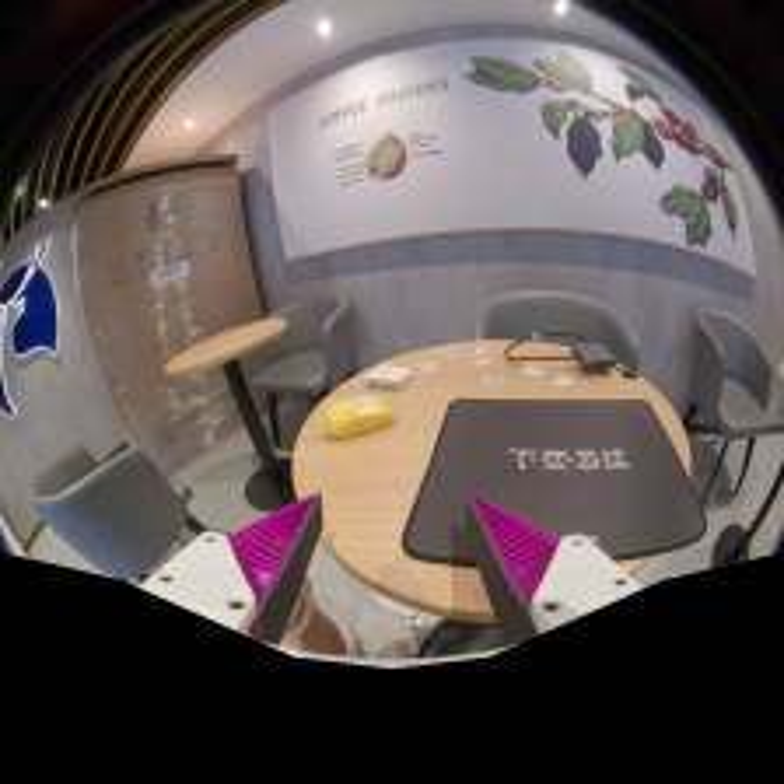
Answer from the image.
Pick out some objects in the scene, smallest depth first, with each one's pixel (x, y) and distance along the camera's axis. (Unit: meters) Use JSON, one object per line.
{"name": "black desk mat", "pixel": [607, 470], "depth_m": 0.247}
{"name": "small round wooden table", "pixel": [369, 488], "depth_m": 0.300}
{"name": "yellow pouch", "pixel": [348, 418], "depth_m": 0.379}
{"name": "gray chair", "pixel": [516, 313], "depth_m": 1.139}
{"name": "small round wooden table", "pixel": [271, 488], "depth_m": 1.459}
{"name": "gray chair", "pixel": [313, 355], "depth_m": 1.892}

